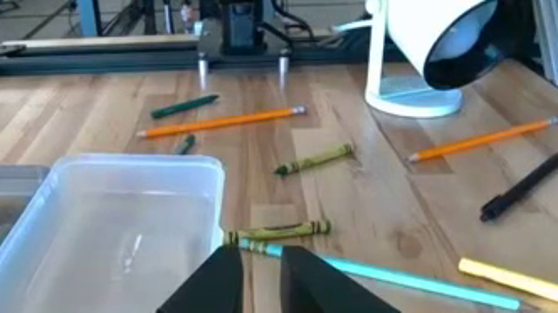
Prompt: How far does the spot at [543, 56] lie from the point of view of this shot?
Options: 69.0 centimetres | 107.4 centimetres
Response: 69.0 centimetres

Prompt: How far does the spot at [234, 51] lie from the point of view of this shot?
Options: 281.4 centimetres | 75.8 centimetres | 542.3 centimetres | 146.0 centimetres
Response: 75.8 centimetres

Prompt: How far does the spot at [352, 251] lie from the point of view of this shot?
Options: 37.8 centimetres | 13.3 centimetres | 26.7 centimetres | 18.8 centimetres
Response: 37.8 centimetres

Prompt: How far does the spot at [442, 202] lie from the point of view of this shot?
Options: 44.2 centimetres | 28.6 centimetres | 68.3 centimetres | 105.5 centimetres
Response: 44.2 centimetres

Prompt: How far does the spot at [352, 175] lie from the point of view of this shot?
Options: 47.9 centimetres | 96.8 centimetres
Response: 47.9 centimetres

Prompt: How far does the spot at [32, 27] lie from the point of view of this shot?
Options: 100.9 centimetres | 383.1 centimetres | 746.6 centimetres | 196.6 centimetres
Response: 383.1 centimetres

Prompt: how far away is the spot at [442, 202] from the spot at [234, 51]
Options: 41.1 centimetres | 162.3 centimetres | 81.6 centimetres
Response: 41.1 centimetres

